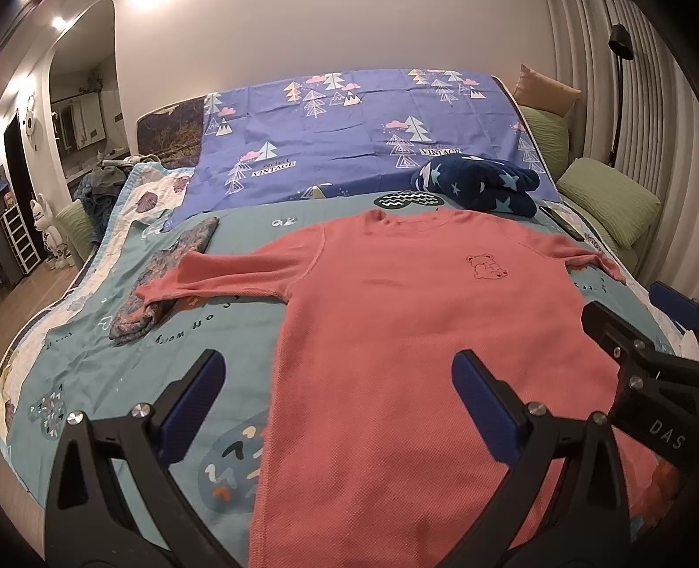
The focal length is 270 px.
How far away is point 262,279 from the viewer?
0.329 m

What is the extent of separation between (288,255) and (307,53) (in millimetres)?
1222

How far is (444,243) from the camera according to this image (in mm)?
368

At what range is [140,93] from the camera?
36.52 inches

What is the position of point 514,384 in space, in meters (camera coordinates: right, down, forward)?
(0.141, 0.085, 0.188)

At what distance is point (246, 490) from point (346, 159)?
34.20 inches

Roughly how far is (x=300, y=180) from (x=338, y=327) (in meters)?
0.638

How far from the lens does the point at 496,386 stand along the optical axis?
0.081m

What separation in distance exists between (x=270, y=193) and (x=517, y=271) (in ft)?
2.265

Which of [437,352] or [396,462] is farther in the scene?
[437,352]

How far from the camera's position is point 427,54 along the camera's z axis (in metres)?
0.933

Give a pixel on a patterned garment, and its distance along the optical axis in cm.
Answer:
(153, 273), 49.9 cm

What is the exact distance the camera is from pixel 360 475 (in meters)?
0.145

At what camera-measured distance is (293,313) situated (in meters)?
0.267

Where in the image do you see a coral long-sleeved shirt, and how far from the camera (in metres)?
(393, 333), 0.246 metres

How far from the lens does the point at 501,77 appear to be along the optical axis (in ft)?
3.119

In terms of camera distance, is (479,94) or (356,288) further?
(479,94)

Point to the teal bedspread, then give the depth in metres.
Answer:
(128, 350), 0.320 metres

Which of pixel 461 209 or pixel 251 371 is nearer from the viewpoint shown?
pixel 251 371

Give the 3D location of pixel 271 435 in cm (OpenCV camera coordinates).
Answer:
(-5.6, 11.2, 17.1)
